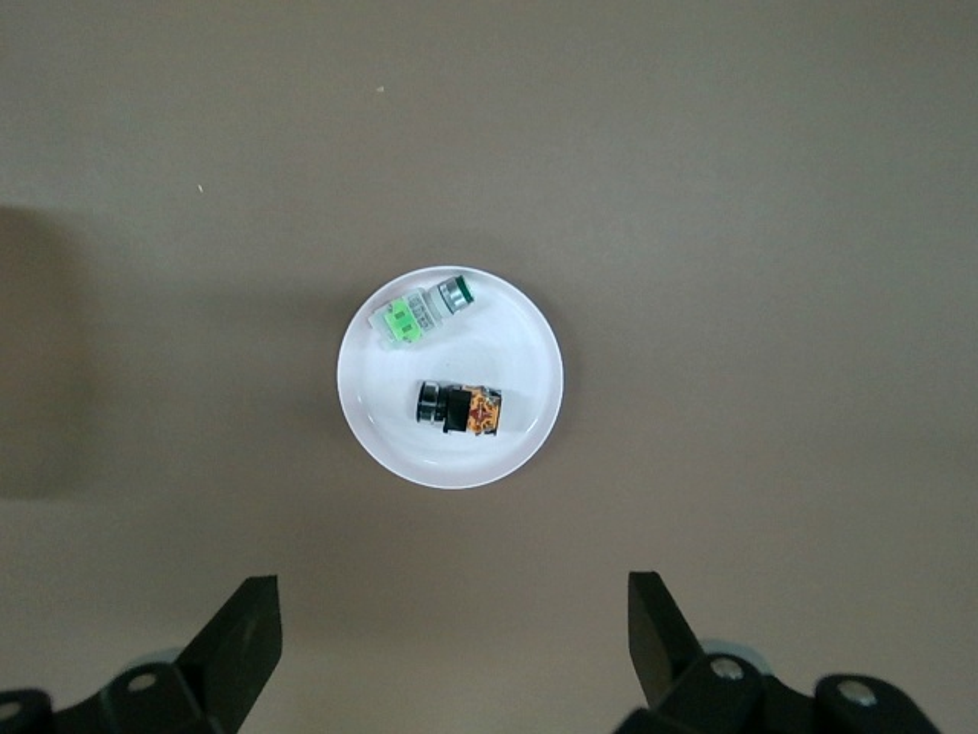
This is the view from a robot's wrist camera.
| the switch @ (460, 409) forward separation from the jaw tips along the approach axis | 31 cm |
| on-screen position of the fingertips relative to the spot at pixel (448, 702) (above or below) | above |
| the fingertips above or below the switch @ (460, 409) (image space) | below |
